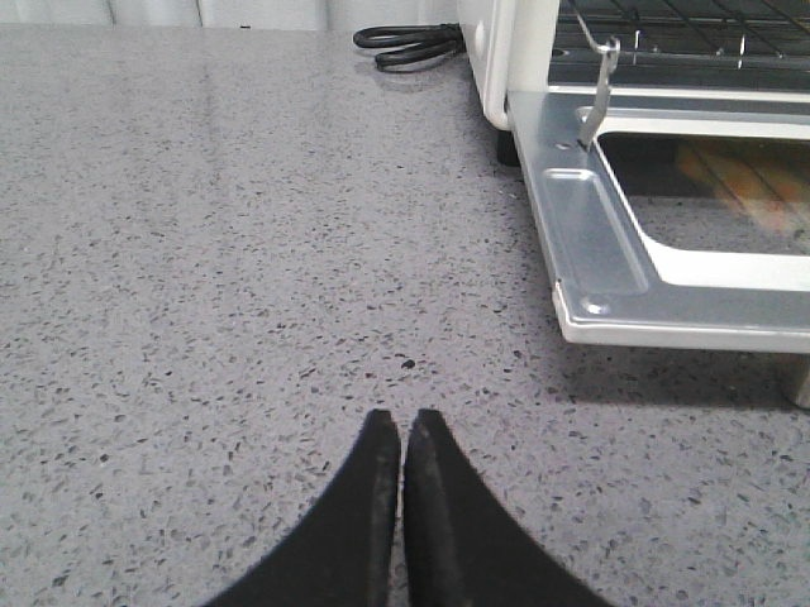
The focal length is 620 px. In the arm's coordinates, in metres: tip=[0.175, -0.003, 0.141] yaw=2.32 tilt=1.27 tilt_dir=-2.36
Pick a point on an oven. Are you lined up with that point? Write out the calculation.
Oven: pixel (658, 272)
Where the gripper would land if lowered vertically: (416, 571)
Offset right in the picture ≈ 0.068 m
Offset up in the picture ≈ 0.063 m
Picture right, in the arm's axes = (cos(yaw), sin(yaw)) = (cos(2.32), sin(2.32)) = (-0.681, 0.732)
Picture up, in the arm's axes = (-sin(yaw), cos(yaw)) = (-0.732, -0.681)
Move = offset right · picture right + offset up · picture up = 0.068 · (-0.681, 0.732) + 0.063 · (-0.732, -0.681) = (-0.092, 0.007) m
New position = tip + move = (0.175, -0.003) + (-0.092, 0.007) = (0.083, 0.004) m
Distance to move = √((-0.092)² + 0.007²) = 0.092 m
Lined up (within 0.02 m)? 0.092 ≥ 0.02, so no
